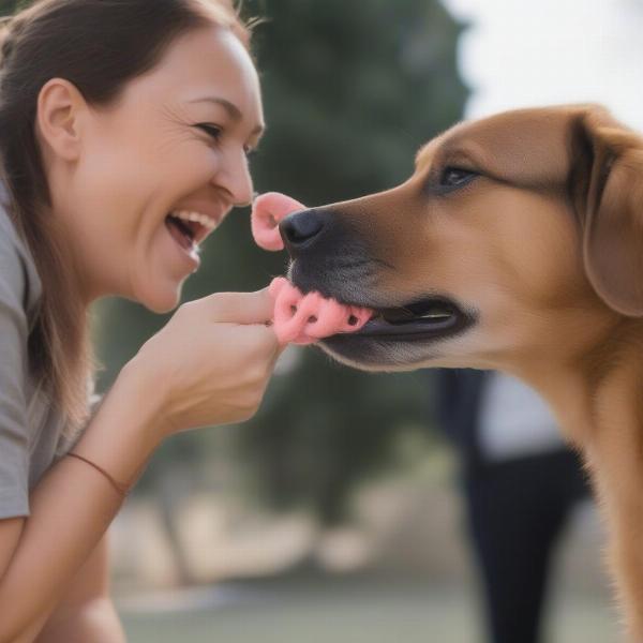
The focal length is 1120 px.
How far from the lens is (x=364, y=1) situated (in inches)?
527

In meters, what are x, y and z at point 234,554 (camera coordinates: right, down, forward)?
(-1.13, 3.01, 14.43)

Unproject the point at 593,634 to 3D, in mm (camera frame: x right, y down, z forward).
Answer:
(1842, 2126, 7578)

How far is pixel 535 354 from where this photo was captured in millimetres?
2385

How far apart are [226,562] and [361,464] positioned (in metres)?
2.29

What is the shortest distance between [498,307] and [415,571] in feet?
36.5

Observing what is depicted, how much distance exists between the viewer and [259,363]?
6.73 ft

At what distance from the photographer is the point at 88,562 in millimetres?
2539

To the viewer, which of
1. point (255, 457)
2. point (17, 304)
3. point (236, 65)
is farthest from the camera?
point (255, 457)

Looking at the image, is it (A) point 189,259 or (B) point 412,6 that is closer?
(A) point 189,259

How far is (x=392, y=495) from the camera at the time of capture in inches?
540

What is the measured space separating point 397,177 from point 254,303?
432 inches

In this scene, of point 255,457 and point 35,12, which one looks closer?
point 35,12

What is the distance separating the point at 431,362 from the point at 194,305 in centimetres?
57

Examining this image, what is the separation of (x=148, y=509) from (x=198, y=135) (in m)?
12.7

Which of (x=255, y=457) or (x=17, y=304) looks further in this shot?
(x=255, y=457)

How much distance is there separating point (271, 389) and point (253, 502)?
5.00ft

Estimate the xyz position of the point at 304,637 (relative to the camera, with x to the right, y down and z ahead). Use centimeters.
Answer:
(-12, 225, 795)

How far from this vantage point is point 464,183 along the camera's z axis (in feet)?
8.02

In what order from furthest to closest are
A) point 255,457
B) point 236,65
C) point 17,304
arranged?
1. point 255,457
2. point 236,65
3. point 17,304

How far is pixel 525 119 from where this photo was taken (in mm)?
2438

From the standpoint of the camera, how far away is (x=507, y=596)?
13.4 feet

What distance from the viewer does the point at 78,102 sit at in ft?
7.48
